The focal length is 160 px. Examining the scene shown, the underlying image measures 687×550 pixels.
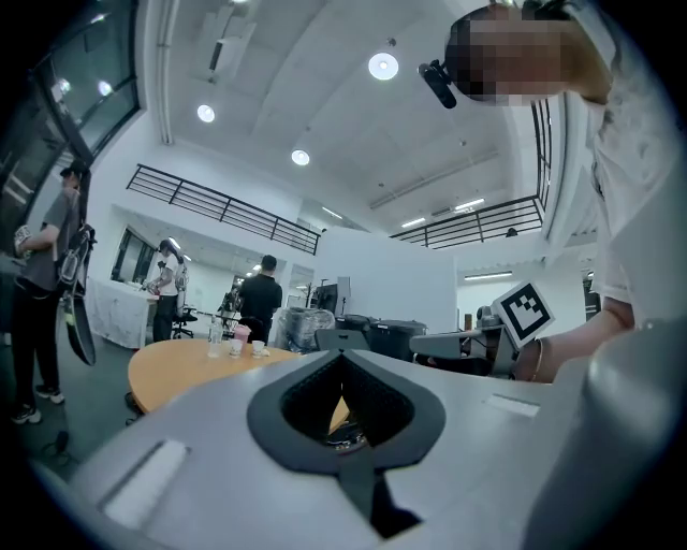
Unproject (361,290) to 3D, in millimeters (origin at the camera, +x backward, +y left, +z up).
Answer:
(-3270, -354, -364)

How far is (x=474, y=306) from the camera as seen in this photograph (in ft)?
13.01

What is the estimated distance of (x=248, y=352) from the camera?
2.791 feet

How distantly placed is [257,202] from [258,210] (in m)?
0.32

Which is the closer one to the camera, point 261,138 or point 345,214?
point 261,138

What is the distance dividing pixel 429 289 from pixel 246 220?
4861 millimetres

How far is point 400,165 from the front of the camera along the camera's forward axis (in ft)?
16.60

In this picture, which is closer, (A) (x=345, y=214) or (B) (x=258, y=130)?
(B) (x=258, y=130)

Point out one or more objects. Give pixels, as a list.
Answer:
- table (177, 371)

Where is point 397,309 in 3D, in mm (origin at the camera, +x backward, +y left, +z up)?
(-2539, -880, -608)

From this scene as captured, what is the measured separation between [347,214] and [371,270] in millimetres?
4162

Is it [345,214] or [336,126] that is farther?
[345,214]

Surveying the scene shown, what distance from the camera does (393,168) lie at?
17.096ft

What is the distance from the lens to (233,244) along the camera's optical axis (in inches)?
149.77

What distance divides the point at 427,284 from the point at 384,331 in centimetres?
114.1

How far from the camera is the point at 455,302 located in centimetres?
193.5

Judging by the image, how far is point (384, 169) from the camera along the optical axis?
5.33 metres

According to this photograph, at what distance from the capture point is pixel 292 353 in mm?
1075
